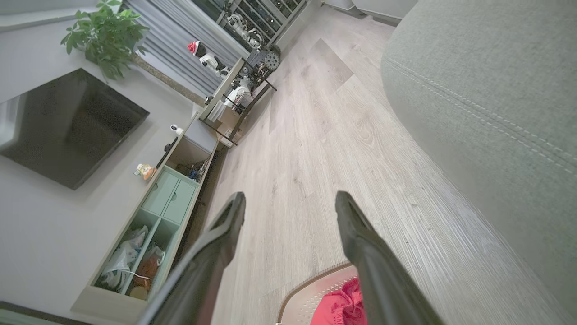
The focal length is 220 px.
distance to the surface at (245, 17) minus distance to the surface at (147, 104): 0.68 meters
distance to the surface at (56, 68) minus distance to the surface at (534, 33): 2.08 meters
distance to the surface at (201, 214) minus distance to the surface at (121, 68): -0.66 meters
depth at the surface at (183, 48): 3.49 meters
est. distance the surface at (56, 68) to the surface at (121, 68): 0.64 meters
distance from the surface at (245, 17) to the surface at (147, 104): 1.93 meters
